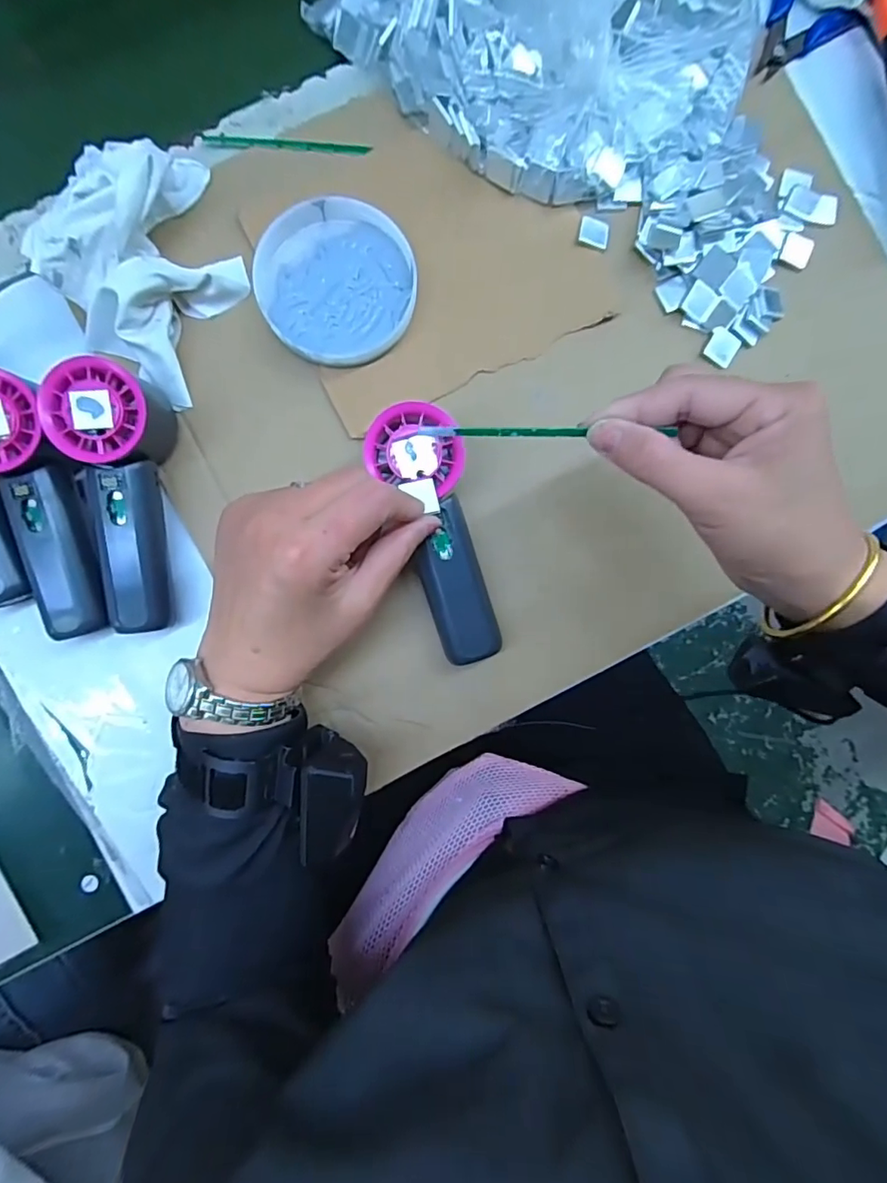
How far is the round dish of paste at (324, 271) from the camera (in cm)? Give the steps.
Endpoints: (334, 196), (334, 367)
Real size: about 11.0 cm
Size in pixels = 367 - 196 = 171 px
Focal length: about 540 px
Depth = focal length * real size / size in pixels = 540 * 11.0 / 171 = 34.7 cm
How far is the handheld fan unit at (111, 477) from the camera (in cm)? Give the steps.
Endpoints: (74, 356), (169, 625)
Real size: about 17.5 cm
Size in pixels = sqrt((169 - 74)^2 + (625 - 356)^2) = 285 px
Depth = focal length * real size / size in pixels = 540 * 17.5 / 285 = 33.2 cm
